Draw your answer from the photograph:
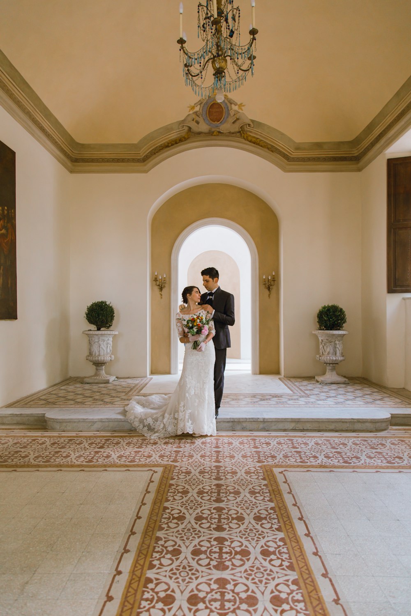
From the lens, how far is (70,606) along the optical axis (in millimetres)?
2234

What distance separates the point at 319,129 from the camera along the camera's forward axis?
28.4 feet

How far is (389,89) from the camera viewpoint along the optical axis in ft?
23.5

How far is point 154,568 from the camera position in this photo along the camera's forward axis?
2578 millimetres

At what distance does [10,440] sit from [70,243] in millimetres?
4932

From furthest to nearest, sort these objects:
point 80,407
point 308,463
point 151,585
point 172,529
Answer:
point 80,407, point 308,463, point 172,529, point 151,585

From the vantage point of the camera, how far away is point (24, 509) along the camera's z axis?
3.35 metres

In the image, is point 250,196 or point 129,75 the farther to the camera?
point 250,196

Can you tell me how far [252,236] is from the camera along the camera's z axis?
377 inches

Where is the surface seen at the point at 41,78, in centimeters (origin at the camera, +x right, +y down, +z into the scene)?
(-276, -387, 703)

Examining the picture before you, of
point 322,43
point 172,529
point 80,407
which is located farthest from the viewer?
point 322,43

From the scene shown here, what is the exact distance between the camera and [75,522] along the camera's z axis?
3139 millimetres

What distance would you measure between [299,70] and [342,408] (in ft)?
20.4

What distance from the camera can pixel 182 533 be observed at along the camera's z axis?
3.00 metres

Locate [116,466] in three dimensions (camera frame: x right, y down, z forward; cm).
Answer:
(-91, 163, 429)

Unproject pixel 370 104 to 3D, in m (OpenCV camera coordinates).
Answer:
(3.09, -3.81, 7.82)

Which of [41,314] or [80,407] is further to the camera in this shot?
[41,314]

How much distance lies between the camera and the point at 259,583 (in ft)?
7.98

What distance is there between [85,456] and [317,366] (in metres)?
5.77

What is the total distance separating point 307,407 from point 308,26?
6.39 meters

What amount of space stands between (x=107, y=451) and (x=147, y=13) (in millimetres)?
6960

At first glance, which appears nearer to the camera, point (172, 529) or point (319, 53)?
point (172, 529)

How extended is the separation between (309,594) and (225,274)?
12.9 metres
